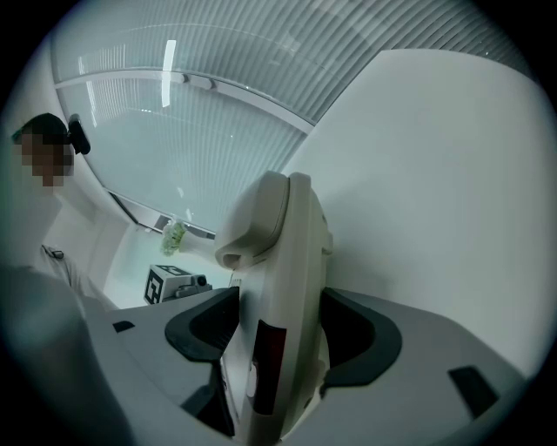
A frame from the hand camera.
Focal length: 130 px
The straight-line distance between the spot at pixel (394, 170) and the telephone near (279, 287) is 14 cm.
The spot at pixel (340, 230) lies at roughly 15 cm from the camera.
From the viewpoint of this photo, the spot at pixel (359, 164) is 14 cm away.
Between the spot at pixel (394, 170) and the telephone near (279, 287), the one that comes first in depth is the telephone near (279, 287).
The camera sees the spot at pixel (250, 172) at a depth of 54 cm.
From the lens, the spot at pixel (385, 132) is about 11 cm away.
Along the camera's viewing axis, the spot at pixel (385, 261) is 9 cm out.
